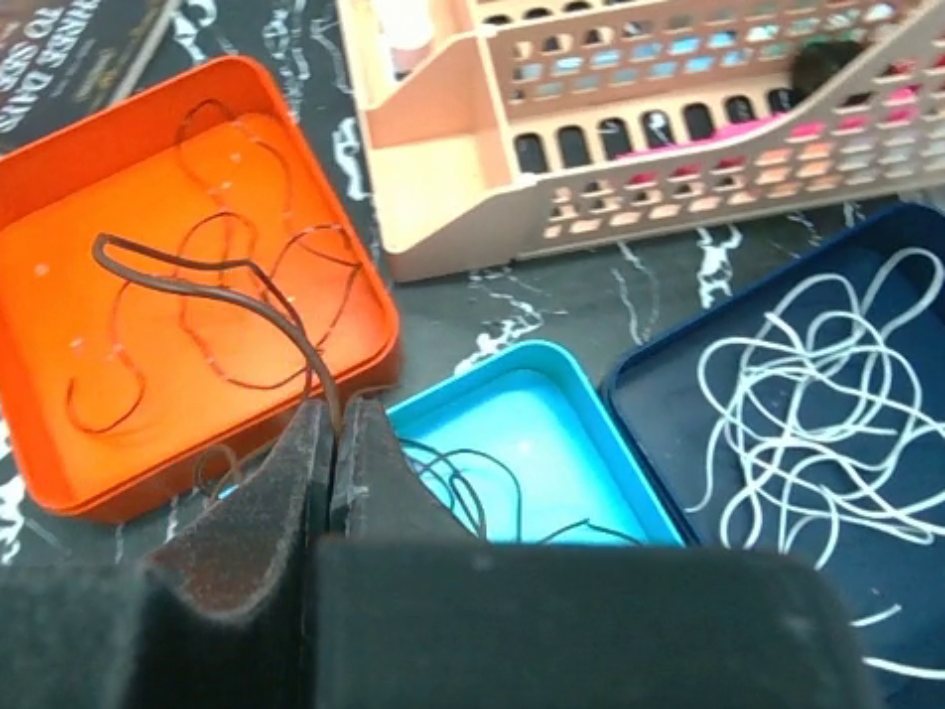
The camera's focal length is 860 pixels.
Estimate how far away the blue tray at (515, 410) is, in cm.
42.4
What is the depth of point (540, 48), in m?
0.429
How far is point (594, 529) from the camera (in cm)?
41.5
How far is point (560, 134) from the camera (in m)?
0.480
